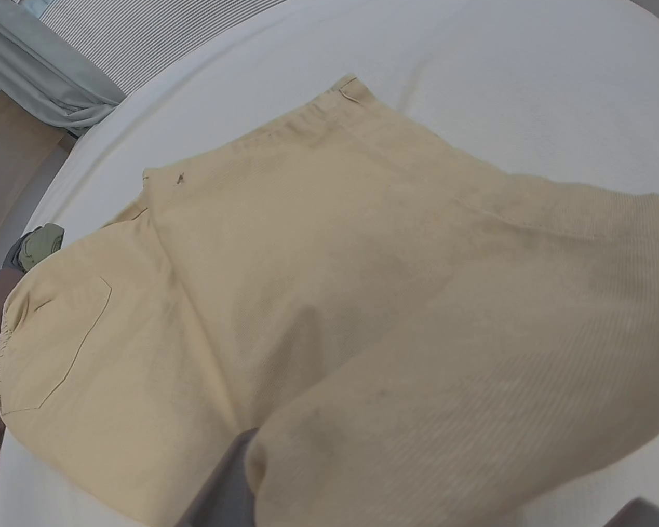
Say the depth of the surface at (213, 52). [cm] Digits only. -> 54.3
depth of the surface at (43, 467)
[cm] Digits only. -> 11.1
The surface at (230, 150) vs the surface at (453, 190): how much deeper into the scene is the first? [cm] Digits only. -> 4.9
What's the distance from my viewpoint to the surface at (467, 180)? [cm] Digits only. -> 12.5
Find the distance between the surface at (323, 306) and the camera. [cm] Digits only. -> 10.7
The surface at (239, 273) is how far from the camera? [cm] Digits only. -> 12.5
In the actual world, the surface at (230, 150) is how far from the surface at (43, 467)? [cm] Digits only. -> 32.7
